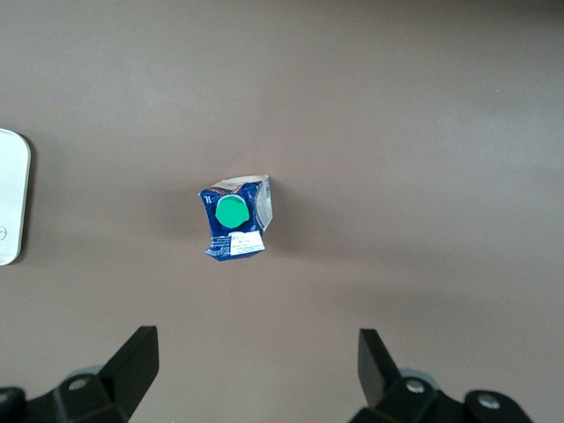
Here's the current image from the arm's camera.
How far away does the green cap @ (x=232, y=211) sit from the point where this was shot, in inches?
14 inches.
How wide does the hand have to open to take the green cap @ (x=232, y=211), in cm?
3 centimetres.
